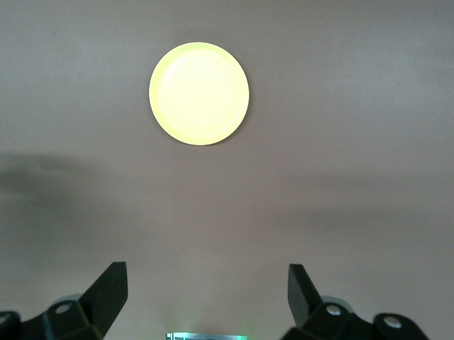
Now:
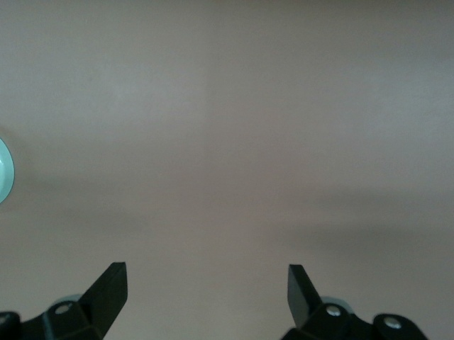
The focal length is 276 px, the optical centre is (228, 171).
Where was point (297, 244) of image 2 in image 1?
[261, 197]
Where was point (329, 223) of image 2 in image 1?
[290, 177]
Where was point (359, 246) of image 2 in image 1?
[318, 197]
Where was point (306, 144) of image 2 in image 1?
[268, 102]
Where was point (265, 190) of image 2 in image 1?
[230, 147]
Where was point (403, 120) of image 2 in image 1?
[358, 77]
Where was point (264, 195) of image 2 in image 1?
[230, 151]
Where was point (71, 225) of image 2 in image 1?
[44, 184]
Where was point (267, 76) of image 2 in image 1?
[230, 34]
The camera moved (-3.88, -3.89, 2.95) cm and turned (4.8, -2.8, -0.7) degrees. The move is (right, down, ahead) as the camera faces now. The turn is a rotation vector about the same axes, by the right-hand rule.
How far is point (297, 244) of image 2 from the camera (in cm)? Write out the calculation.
Same point in image 1: (261, 197)
Lens distortion: small
Without the rotation = (261, 197) rotated by (-4.8, 2.8, 0.7) degrees = (275, 221)
Disparity in y = 221 - 244 = -23 px
Pixels from centre = 221 - 171 = 50 px
Depth = (focal length · move down - pixels from centre · move ahead) / disparity = (276 · (-3.89) - 50 · 2.95) / (-23) = (-1073.64 - 147.5) / (-23) = -1221.14 / (-23) = 53.1 cm
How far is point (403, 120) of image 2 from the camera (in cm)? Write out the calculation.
Same point in image 1: (358, 77)
Lens distortion: small
Without the rotation = (358, 77) rotated by (-4.8, 2.8, 0.7) degrees = (372, 102)
Disparity in x = 372 - 403 = -31 px
Pixels from centre = 372 - 228 = 144 px
Depth = (focal length · move right - pixels from centre · move ahead) / disparity = (276 · (-3.88) - 144 · 2.95) / (-31) = (-1070.88 - 424.8) / (-31) = -1495.68 / (-31) = 48.2 cm
